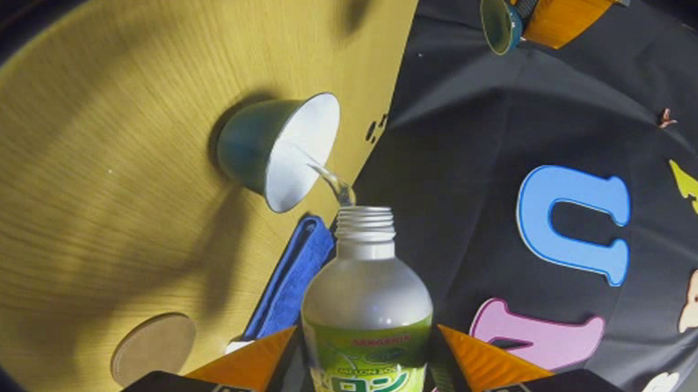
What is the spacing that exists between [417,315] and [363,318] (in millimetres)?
24

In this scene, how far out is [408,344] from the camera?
108mm

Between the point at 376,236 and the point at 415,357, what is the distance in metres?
0.06

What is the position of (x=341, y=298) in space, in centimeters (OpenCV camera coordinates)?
(-0.3, 4.6, 11.3)

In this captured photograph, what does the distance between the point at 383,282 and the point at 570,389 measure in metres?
0.09

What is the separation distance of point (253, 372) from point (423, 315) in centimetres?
7.5

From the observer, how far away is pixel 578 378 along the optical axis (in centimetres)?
5.8

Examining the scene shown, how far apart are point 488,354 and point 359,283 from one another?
0.06m

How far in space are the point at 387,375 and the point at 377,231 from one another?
0.235 ft

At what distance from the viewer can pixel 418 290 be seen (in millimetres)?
121

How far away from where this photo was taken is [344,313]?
0.357 feet

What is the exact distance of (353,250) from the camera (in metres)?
0.13

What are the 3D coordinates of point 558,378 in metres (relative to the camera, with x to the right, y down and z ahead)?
(0.070, 0.064, 0.062)

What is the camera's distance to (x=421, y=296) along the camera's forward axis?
0.394 feet

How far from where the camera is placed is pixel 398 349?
106mm

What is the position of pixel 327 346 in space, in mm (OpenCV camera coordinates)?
(-10, 70, 109)

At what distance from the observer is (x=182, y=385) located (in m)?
0.07

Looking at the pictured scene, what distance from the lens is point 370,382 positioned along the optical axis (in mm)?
104
